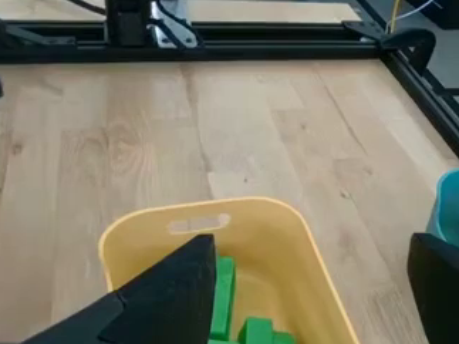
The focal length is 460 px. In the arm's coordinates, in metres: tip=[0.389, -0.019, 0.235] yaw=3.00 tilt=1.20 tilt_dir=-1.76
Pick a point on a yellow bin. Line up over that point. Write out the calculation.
Yellow bin: at (286, 293)
Going straight down, the gripper lands: below the image
Gap right in the image: about 0.031 m
Gap up in the image: about 0.133 m
Image right, in the arm's axes = (cos(yaw), sin(yaw)) = (cos(3.00), sin(3.00)) = (-0.990, 0.141)
Image up, in the arm's axes = (-sin(yaw), cos(yaw)) = (-0.141, -0.990)
Move = gap right * image right + gap up * image up = 0.031 * (-0.990, 0.141) + 0.133 * (-0.141, -0.990) = (-0.049, -0.127) m
Target = tip + move = (0.389, -0.019) + (-0.049, -0.127) = (0.340, -0.146) m
Distance to move = sqrt((-0.049)^2 + (-0.127)^2) = 0.136 m
Lined up before moving (within 0.02 m)? 0.136 >= 0.02, so no
